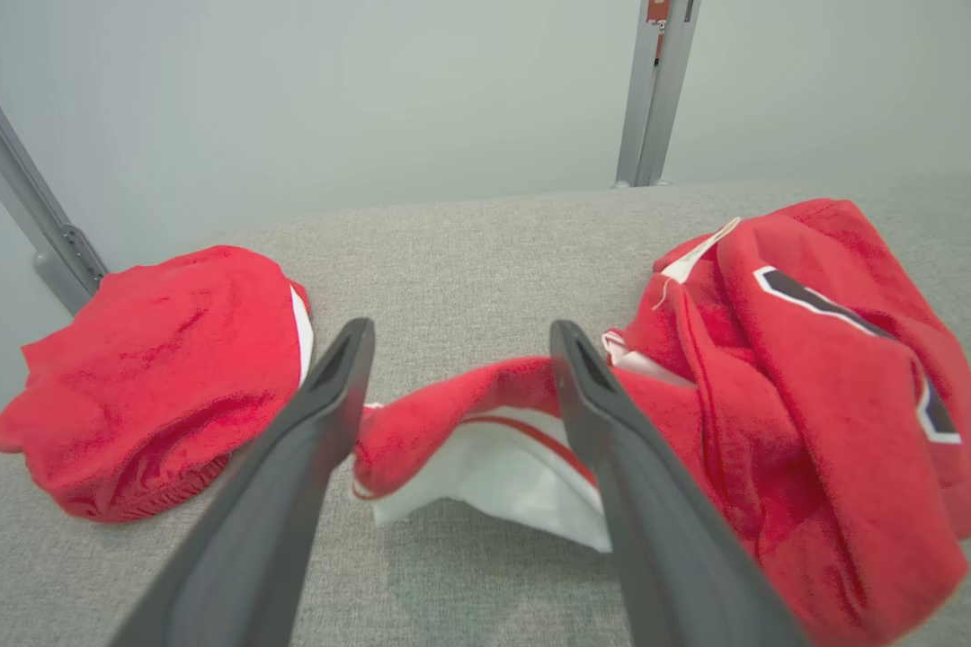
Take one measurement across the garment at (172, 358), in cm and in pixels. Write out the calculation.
Physical span ~ 16.4 cm
Edges: (44, 489), (269, 260)
Span in the image = sqrt((269 - 44)**2 + (489 - 260)**2) = 321 px
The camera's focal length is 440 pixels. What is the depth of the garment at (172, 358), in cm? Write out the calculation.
Depth = focal length * physical span / span in the image = 440 * 16.4 / 321 = 22.5 cm
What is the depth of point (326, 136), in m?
0.661
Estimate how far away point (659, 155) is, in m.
0.678
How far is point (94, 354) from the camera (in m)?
0.210
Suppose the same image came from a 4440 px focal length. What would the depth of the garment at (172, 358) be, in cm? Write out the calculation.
Depth = focal length * physical span / span in the image = 4440 * 16.4 / 321 = 226.8 cm
